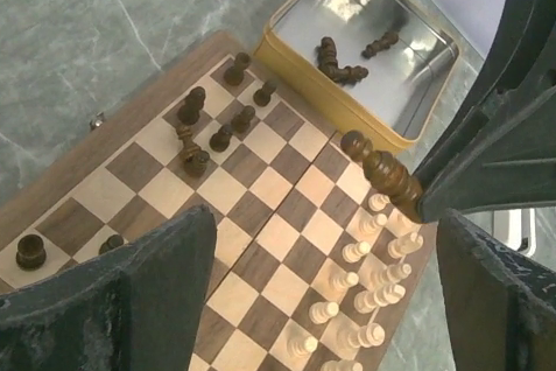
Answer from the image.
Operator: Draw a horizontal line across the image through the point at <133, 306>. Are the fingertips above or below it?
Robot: Above
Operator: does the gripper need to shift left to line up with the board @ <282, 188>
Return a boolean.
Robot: True
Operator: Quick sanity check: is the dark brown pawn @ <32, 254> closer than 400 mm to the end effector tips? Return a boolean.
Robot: True
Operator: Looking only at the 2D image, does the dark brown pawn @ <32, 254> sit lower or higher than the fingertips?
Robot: Lower
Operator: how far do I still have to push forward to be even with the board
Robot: 169 mm
